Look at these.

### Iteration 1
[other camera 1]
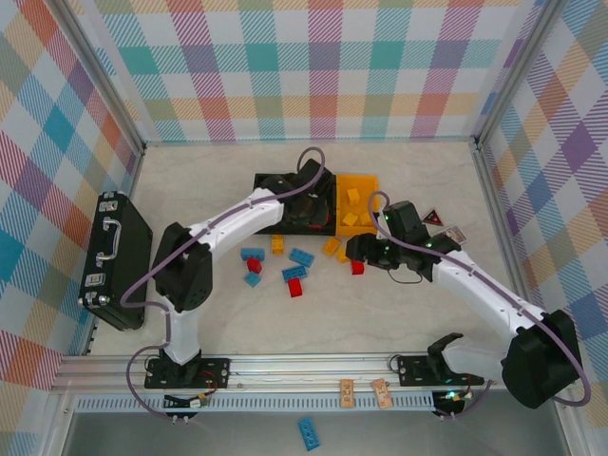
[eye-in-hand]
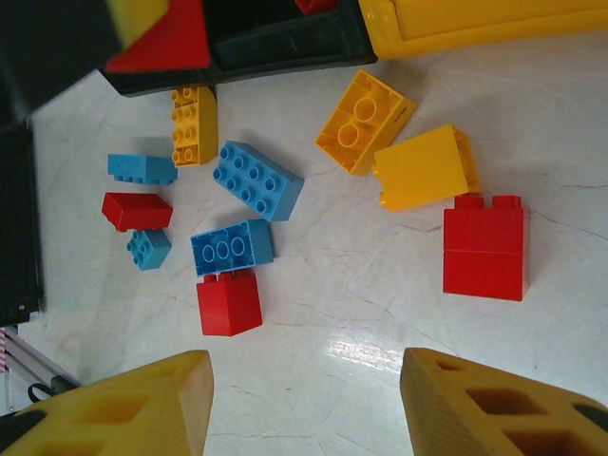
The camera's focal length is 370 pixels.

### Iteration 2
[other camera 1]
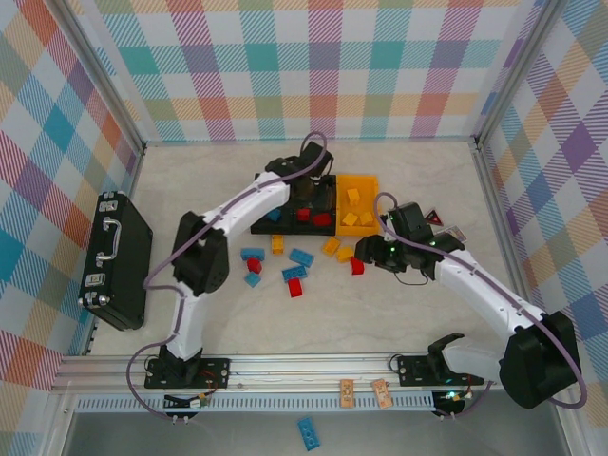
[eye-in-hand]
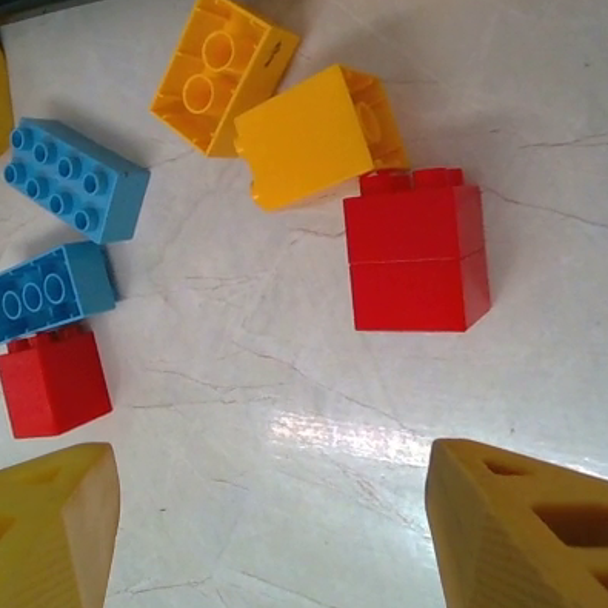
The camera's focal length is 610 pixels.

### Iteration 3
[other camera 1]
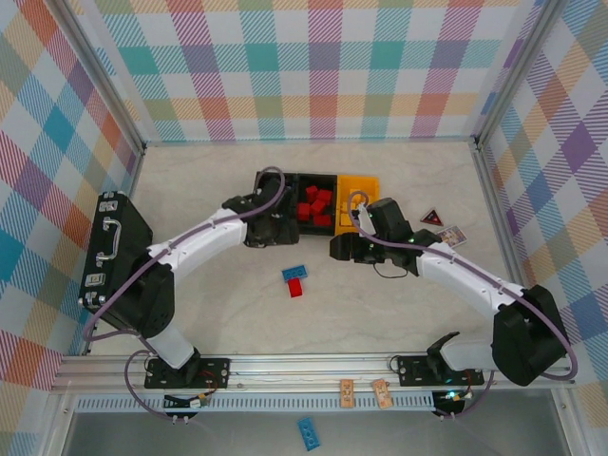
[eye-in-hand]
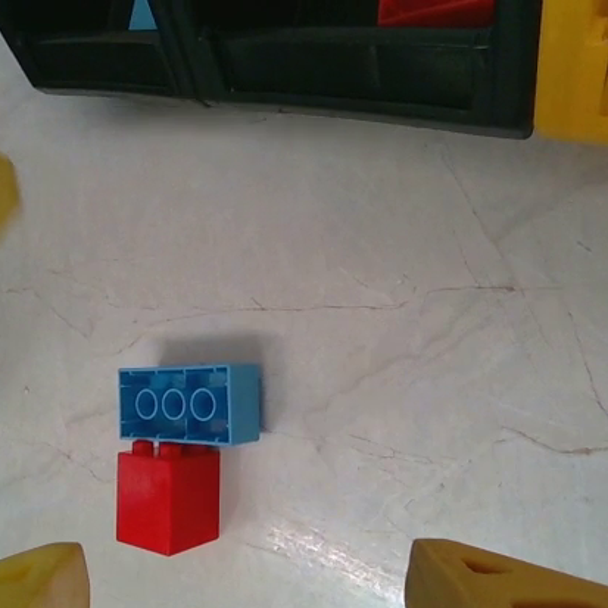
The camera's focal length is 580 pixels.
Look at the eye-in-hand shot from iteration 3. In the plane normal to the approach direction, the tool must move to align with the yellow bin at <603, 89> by 9 cm to the right and 7 cm up.
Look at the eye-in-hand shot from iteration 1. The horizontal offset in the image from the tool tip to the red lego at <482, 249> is 8 cm to the right.
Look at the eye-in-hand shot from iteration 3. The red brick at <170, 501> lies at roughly 23 cm from the camera.
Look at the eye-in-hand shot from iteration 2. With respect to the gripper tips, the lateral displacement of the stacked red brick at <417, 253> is 4 cm to the right.
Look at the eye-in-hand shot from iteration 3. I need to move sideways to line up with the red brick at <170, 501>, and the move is 3 cm to the left.
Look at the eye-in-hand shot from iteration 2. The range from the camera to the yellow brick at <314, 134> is 17 cm.
